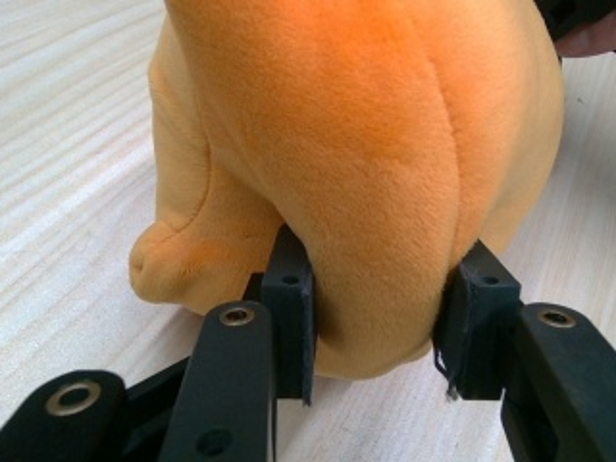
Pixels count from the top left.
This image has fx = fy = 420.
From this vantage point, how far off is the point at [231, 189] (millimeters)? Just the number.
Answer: 98
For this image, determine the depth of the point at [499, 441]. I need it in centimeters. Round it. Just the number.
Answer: 14
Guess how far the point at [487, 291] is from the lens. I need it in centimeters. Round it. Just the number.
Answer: 7
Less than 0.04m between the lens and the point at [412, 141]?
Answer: No
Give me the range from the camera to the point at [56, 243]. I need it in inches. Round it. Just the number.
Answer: 6
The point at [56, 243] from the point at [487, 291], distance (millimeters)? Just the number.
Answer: 147
